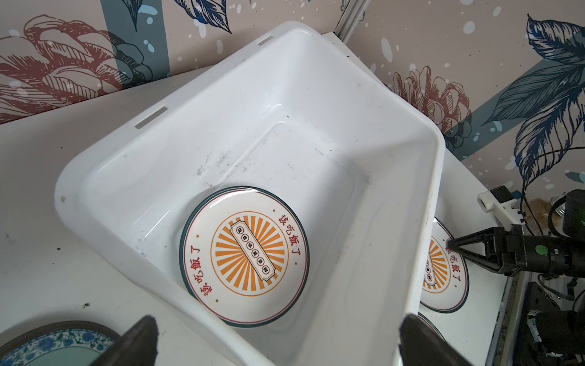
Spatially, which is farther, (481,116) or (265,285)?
(481,116)

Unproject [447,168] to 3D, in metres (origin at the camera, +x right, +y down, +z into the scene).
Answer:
(0.387, -0.034, 0.651)

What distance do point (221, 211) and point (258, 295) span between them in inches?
4.60

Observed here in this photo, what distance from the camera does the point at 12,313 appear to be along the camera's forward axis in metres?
0.236

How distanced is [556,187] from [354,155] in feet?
1.718

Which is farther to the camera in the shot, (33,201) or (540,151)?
(540,151)

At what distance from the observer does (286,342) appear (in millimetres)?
318

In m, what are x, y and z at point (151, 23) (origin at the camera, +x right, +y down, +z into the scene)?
(-0.221, -0.233, 0.378)

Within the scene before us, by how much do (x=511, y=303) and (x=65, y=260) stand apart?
744 mm

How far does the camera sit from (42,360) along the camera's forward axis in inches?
8.91

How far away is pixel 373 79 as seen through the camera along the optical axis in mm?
421

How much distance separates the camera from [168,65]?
44.8 centimetres

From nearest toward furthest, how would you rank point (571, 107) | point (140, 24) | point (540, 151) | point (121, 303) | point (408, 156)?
point (121, 303)
point (140, 24)
point (408, 156)
point (571, 107)
point (540, 151)

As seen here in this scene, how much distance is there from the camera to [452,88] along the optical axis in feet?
2.233

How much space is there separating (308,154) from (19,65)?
43.0cm

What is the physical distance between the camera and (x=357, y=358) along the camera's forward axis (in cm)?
24.9

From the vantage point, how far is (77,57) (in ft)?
1.097

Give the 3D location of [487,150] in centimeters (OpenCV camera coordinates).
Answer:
(51.7, -8.1, 69.5)

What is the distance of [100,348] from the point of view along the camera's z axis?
0.245m

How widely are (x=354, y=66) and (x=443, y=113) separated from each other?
44.1 cm

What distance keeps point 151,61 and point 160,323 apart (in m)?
0.388

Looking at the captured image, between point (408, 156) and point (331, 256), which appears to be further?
point (408, 156)

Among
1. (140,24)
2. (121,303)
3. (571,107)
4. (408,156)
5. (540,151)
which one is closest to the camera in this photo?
(121,303)
